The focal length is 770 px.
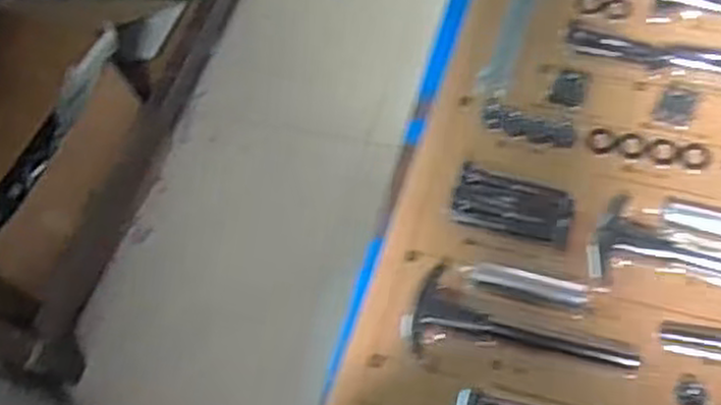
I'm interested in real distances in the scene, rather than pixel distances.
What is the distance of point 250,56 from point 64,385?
2.773 feet

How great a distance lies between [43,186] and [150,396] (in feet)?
1.466

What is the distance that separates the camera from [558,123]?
51.5 centimetres

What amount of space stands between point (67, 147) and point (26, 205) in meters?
0.140

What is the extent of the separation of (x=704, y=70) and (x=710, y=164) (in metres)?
0.073

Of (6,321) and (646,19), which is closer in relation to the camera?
(646,19)

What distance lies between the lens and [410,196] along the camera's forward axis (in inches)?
20.07

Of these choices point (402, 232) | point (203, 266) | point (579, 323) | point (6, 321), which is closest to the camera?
point (579, 323)

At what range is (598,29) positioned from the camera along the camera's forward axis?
1.793 ft

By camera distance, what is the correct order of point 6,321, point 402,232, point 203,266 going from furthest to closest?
1. point 203,266
2. point 6,321
3. point 402,232

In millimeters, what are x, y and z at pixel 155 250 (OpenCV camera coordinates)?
(-422, 101, 1736)

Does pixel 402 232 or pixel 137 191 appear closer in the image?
pixel 402 232

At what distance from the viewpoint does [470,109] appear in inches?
20.99

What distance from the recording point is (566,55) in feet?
1.770

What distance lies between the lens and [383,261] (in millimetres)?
495

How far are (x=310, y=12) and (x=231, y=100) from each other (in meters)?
0.371

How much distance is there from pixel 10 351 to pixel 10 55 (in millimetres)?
549

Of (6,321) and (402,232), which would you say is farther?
(6,321)

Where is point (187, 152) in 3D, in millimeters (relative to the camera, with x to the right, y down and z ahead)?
(-379, -115, 1842)

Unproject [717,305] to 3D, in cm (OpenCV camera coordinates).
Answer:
(21.3, 6.2, 43.8)

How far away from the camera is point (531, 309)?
1.508 ft

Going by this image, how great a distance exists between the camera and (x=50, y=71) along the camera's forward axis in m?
1.658

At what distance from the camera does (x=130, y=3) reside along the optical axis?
182.4 cm
